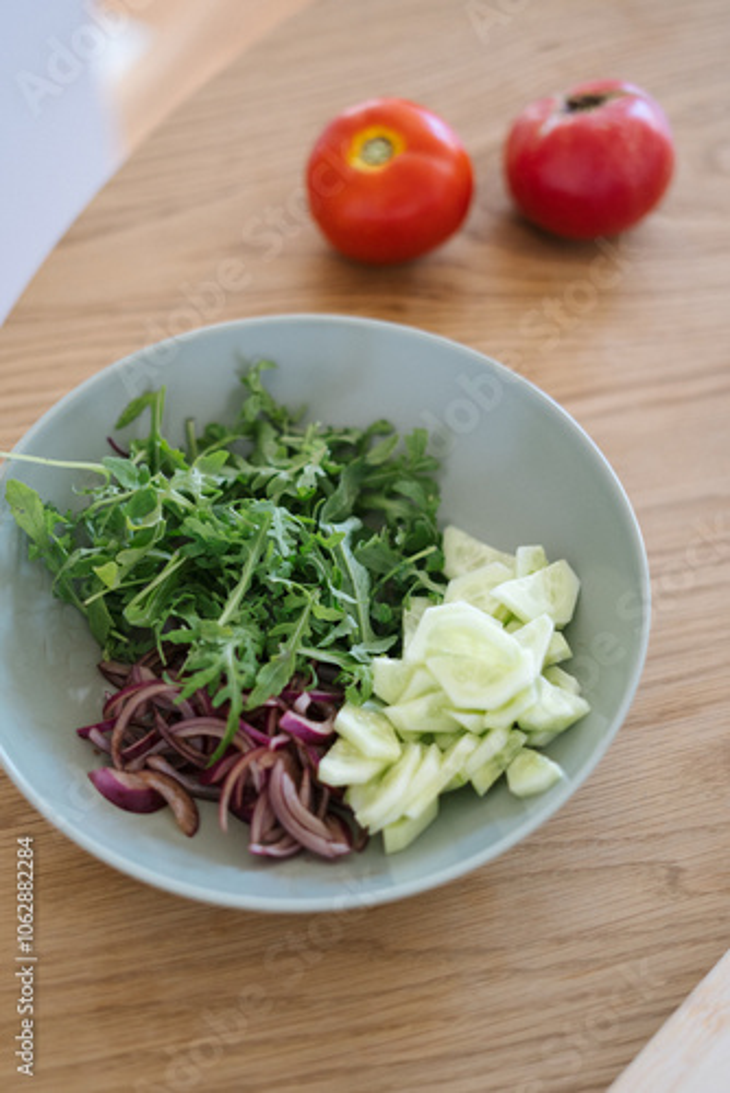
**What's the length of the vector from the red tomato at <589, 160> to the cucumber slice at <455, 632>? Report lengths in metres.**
The distance is about 0.297 meters.

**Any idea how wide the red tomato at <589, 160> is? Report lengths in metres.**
The red tomato at <589, 160>: about 0.083 meters.

